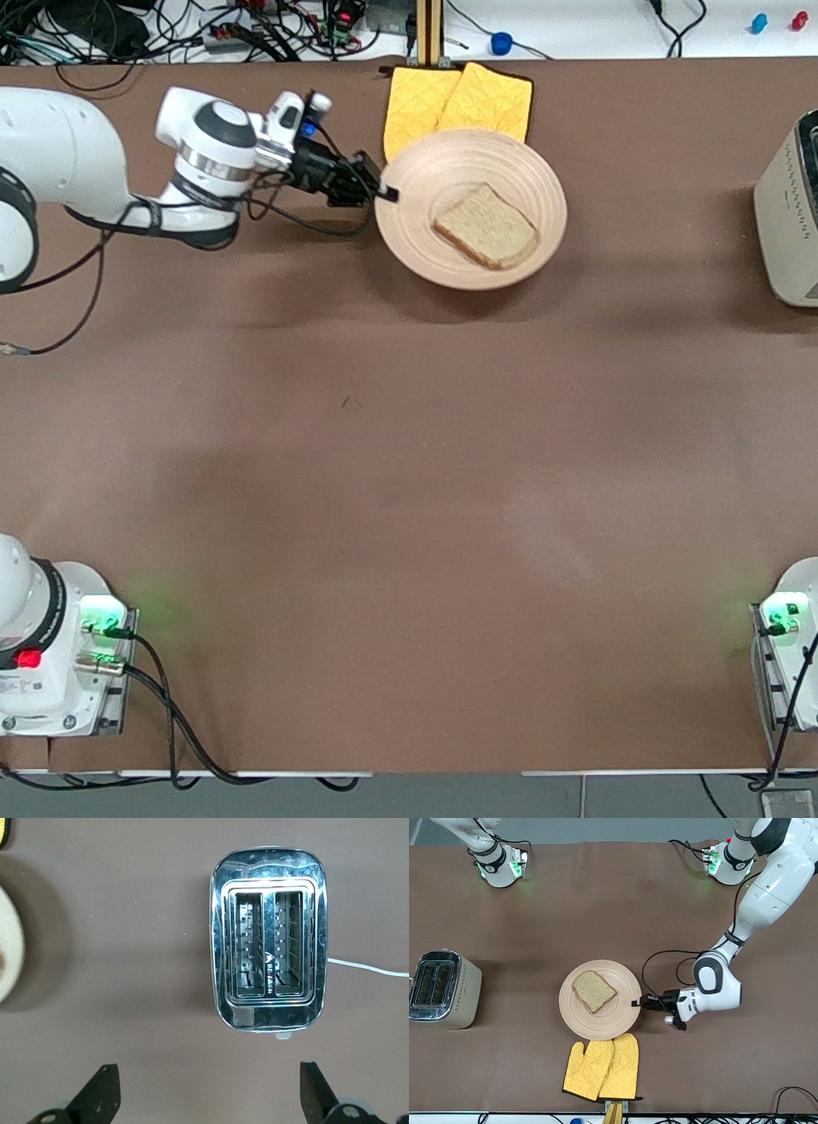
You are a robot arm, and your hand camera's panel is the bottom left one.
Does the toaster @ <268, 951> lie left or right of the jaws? Right
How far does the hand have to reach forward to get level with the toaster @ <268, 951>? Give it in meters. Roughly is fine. 0.25 meters
